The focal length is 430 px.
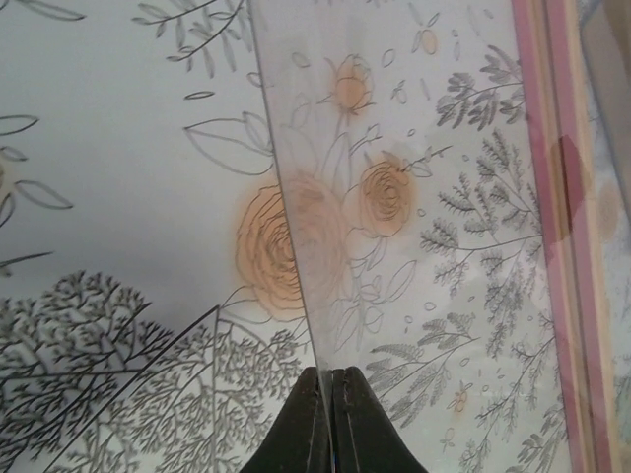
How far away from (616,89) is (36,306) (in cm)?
33.8

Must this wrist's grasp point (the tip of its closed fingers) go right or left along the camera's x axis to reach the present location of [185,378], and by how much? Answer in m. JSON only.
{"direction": "left", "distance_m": 0.036}

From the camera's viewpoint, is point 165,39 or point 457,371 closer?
point 165,39

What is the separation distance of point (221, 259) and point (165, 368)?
0.030 meters

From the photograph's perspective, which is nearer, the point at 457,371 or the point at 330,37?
the point at 330,37

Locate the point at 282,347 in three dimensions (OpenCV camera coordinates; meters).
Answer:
(-0.010, 0.032, 0.125)

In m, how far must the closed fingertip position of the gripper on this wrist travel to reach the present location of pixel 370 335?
0.054

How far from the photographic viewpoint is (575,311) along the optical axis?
23.1 centimetres

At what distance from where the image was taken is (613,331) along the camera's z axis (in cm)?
30.0

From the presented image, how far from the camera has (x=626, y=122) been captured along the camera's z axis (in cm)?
28.9

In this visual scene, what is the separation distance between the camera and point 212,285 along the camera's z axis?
0.111 meters

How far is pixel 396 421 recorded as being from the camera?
15.7 cm

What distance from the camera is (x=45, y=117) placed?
0.087 meters

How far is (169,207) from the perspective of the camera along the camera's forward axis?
10.3cm

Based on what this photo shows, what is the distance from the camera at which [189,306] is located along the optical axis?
107 mm

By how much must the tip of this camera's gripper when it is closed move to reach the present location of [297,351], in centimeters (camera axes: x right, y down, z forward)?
(-0.9, 0.0, 3.3)

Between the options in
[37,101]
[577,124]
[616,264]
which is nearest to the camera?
[37,101]

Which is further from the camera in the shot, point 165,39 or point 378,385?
point 378,385

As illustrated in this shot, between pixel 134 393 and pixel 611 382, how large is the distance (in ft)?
0.864

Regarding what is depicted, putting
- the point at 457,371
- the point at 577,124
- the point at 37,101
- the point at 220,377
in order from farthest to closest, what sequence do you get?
the point at 577,124
the point at 457,371
the point at 220,377
the point at 37,101

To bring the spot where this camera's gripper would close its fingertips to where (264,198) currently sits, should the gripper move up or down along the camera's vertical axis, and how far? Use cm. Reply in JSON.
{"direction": "up", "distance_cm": 4.5}

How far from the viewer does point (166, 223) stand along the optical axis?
0.103 meters

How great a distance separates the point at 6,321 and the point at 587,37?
0.303 meters

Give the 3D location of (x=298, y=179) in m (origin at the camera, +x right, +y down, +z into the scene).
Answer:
(-0.005, -0.017, 0.126)

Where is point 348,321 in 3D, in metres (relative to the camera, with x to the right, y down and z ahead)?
(0.011, 0.028, 0.140)

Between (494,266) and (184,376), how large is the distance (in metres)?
0.147

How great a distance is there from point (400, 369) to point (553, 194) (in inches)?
5.19
